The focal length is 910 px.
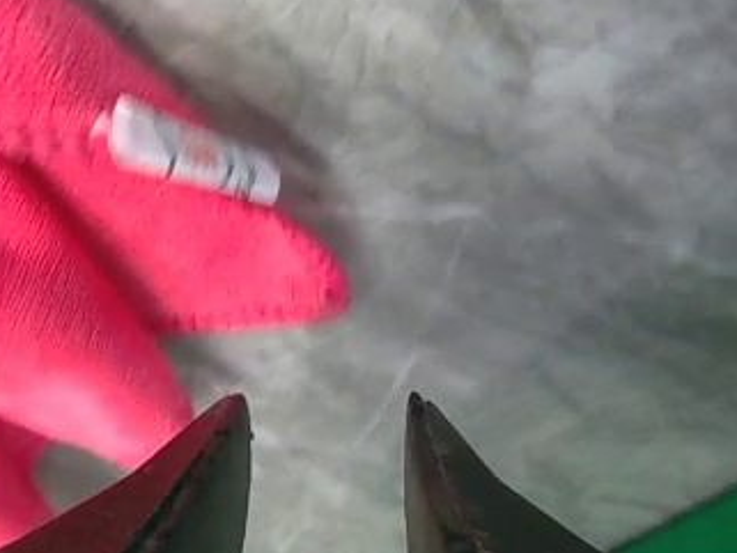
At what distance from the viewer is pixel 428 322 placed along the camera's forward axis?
0.565ft

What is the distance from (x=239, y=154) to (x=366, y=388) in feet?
0.23

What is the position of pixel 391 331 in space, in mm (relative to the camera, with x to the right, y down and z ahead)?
(4, 11, 174)

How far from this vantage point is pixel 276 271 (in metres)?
0.16

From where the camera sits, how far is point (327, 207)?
15.6cm

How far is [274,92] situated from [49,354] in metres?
0.06

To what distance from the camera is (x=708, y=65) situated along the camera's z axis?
135 mm

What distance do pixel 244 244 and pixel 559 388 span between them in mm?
72

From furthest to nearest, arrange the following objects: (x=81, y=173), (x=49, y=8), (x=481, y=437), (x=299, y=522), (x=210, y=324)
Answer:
(x=299, y=522) > (x=481, y=437) > (x=210, y=324) > (x=81, y=173) > (x=49, y=8)

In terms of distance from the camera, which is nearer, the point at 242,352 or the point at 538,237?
the point at 538,237

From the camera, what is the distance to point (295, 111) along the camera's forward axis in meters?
0.14

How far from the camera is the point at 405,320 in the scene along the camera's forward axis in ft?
0.56

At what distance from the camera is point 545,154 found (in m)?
0.15

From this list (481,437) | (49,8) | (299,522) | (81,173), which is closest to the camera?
(49,8)

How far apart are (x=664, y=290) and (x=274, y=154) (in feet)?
0.24

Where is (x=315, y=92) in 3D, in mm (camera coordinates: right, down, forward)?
(-8, -29, 142)

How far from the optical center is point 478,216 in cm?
15.5

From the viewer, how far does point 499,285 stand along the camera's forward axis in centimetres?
16.5

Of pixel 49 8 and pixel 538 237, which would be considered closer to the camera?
pixel 49 8

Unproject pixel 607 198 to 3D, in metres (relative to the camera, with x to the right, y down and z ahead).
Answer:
(0.040, -0.013, 0.151)

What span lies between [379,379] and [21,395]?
0.225 feet
